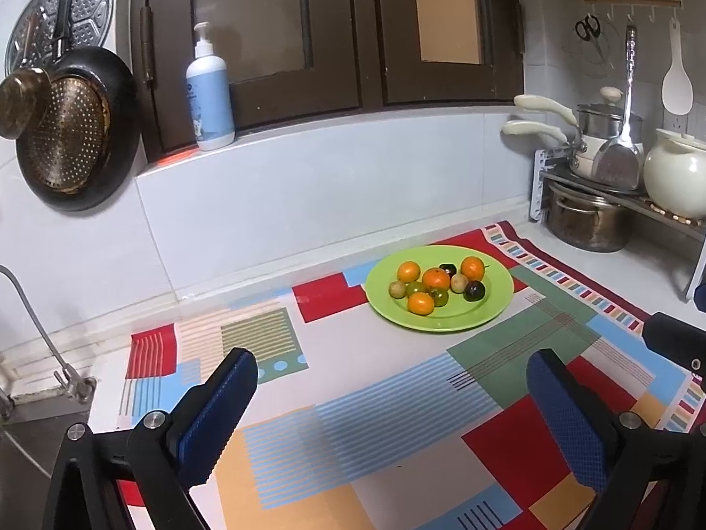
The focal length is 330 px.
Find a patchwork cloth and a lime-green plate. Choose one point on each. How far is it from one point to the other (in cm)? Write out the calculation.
Patchwork cloth: pixel (343, 429), depth: about 29.0 cm
Lime-green plate: pixel (481, 309), depth: about 42.0 cm
Offset across the image: about 19.5 cm
Depth offset = 42.0 - 29.0 = 13.0 cm
Straight-line distance = sqrt(offset across the image^2 + depth offset^2) = sqrt(19.5^2 + 13.0^2) = 23.4 cm
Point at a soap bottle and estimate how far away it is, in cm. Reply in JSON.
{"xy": [209, 99], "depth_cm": 34.6}
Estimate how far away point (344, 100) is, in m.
0.489
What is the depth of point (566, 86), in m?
0.587
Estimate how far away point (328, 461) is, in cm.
25.7
